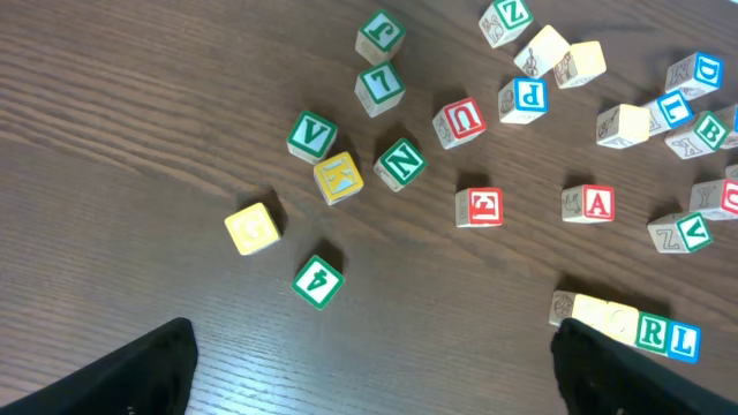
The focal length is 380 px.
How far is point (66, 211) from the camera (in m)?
0.286
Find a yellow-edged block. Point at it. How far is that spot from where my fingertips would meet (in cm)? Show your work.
Where the fingertips would meet: pixel (367, 340), depth ≈ 9.5 cm
Yellow-edged block: pixel (255, 232), depth ≈ 27.6 cm
Ahead = object depth − fingertip depth = 27.6 − 9.5 = 18.1 cm
Right of the fingertips ≈ -8.5 cm
Down from the fingertips ≈ -1.6 cm
Straight-line distance = √(ahead² + right² + down²) = √(18.1² + (-8.5)² + (-1.6)²) = 20.1 cm
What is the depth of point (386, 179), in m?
0.313
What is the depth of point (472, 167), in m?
0.339
